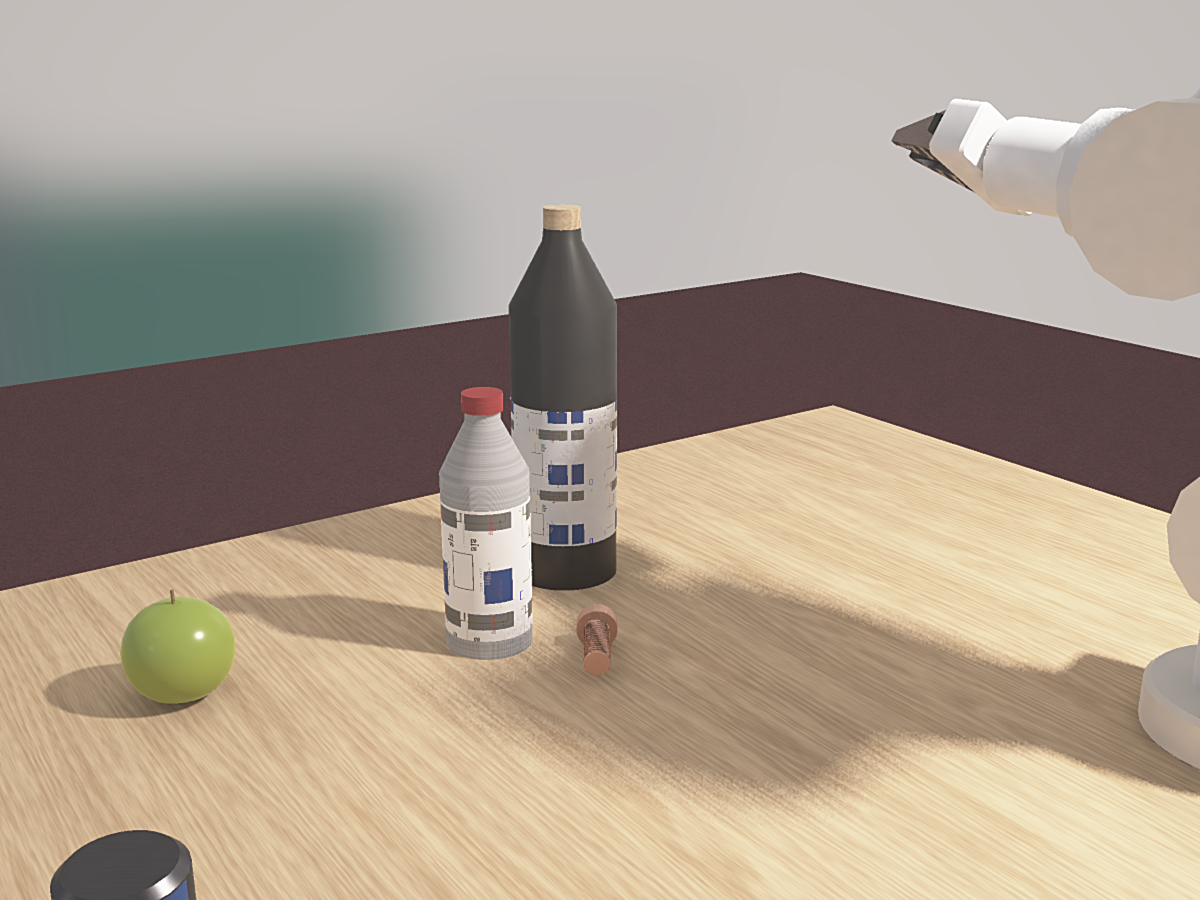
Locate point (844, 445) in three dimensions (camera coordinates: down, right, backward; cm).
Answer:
(-0.5, 27.3, -145.1)

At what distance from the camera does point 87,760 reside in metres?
0.834

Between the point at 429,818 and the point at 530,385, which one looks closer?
the point at 429,818

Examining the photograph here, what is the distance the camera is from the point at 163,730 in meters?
0.869

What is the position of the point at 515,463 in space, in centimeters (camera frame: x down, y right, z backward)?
(1.0, -6.1, -93.6)

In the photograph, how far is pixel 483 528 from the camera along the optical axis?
931mm

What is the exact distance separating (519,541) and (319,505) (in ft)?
9.132

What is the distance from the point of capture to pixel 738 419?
14.475ft

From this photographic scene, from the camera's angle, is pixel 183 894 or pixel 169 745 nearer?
pixel 183 894

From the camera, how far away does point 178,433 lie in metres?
4.275

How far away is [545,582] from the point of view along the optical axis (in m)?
1.082

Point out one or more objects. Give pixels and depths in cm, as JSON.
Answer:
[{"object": "bolt", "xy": [596, 637], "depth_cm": 94.4}]

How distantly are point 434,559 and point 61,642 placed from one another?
31.1 cm

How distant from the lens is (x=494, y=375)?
4.970 metres

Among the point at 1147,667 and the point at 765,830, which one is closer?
the point at 765,830

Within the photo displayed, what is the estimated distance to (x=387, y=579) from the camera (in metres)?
1.104

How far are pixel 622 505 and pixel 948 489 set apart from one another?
33.4cm

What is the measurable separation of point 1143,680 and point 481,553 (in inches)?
18.18
